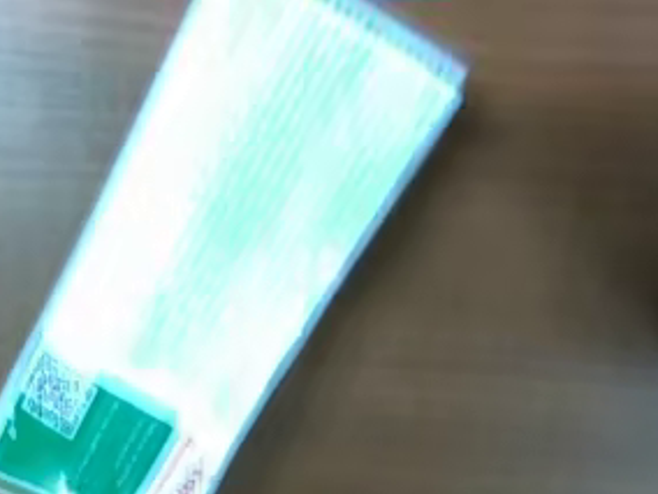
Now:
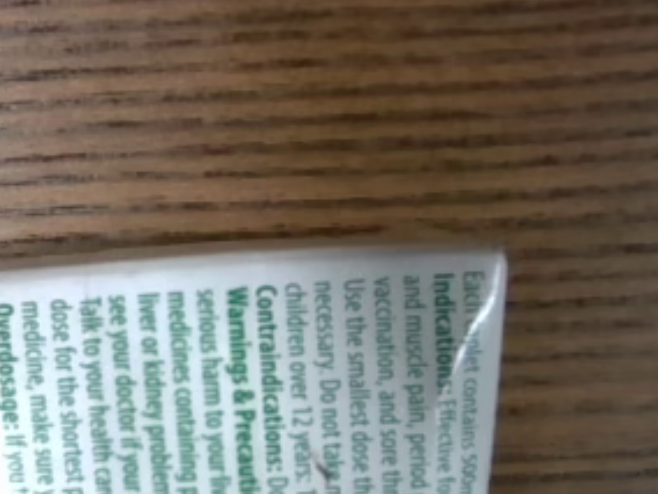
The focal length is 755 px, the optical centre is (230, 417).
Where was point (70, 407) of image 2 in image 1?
out of view
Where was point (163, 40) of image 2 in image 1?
out of view
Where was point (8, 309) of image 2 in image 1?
out of view
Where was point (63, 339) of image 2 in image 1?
out of view
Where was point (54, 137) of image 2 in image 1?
out of view
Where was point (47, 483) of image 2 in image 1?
out of view
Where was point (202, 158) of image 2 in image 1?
out of view
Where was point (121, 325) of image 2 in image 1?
out of view
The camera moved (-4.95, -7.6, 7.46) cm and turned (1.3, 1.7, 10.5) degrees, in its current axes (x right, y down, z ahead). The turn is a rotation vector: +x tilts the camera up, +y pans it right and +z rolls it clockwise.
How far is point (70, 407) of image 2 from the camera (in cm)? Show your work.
Match in image 1: out of view, so can't triangulate
Depth by eye ≈ 6.1 cm
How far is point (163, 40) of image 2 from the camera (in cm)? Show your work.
Match in image 1: out of view, so can't triangulate
Depth by eye ≈ 7.5 cm
